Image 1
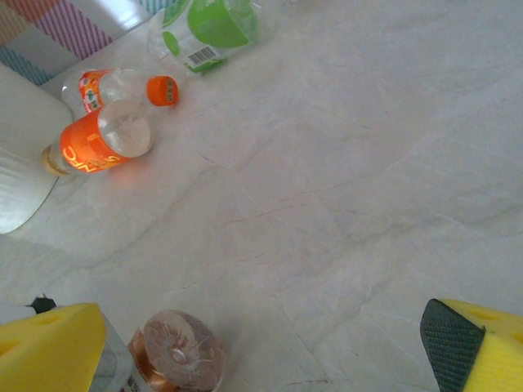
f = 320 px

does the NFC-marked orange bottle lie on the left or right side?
left
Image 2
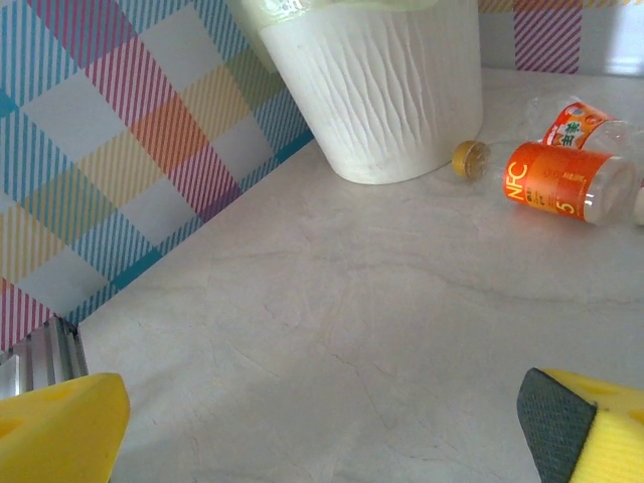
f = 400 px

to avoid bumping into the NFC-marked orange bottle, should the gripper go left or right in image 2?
left
